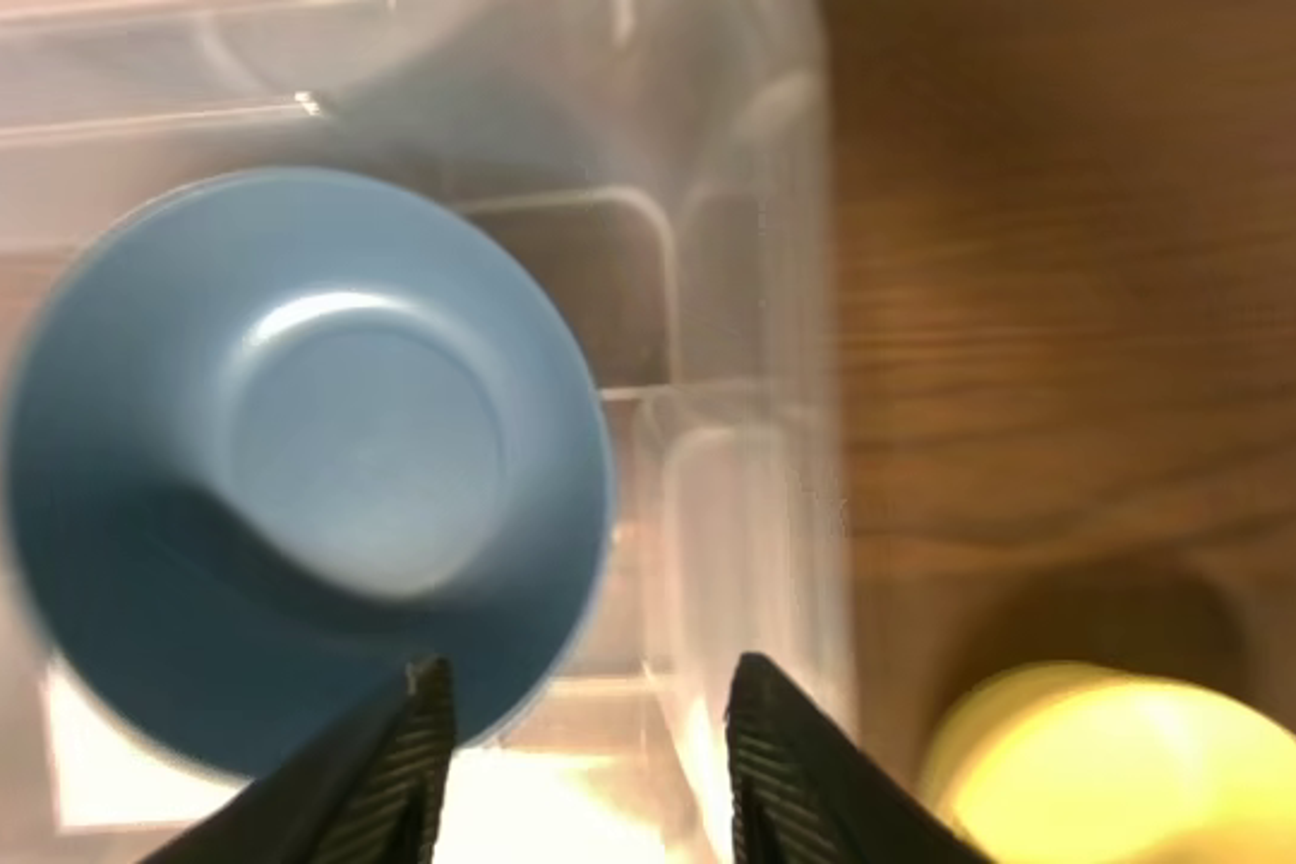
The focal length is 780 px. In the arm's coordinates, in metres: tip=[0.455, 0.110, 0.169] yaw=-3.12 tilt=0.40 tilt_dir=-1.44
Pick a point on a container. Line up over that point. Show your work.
Container: pixel (606, 123)
Spot straight below the gripper: (601, 550)
Error right in the picture ≈ -0.001 m
Error up in the picture ≈ 0.133 m
Picture right, in the arm's axes = (cos(yaw), sin(yaw)) = (cos(-3.12), sin(-3.12)) = (-1.000, -0.022)
Picture up, in the arm's axes = (-sin(yaw), cos(yaw)) = (0.022, -1.000)
Move = error right · picture right + error up · picture up = -0.001 · (-1.000, -0.022) + 0.133 · (0.022, -1.000) = (0.004, -0.133) m
Goal = tip + move = (0.455, 0.110) + (0.004, -0.133) = (0.459, -0.023) m
Length of the move = √(0.004² + (-0.133)²) = 0.133 m
Lined up before moving (within 0.02 m)? 0.133 ≥ 0.02, so no
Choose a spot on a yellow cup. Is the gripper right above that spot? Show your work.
Yellow cup: pixel (1098, 766)
Spot straight below the gripper: (601, 550)
Error right in the picture ≈ 0.171 m
Error up in the picture ≈ -0.089 m
Picture right, in the arm's axes = (cos(yaw), sin(yaw)) = (cos(-3.12), sin(-3.12)) = (-1.000, -0.022)
Picture up, in the arm's axes = (-sin(yaw), cos(yaw)) = (0.022, -1.000)
Move = error right · picture right + error up · picture up = 0.171 · (-1.000, -0.022) + (-0.089) · (0.022, -1.000) = (-0.173, 0.085) m
Goal = tip + move = (0.455, 0.110) + (-0.173, 0.085) = (0.282, 0.195) m
Length of the move = √((-0.173)² + 0.085²) = 0.193 m
Lined up (within 0.02 m)? 0.193 ≥ 0.02, so no
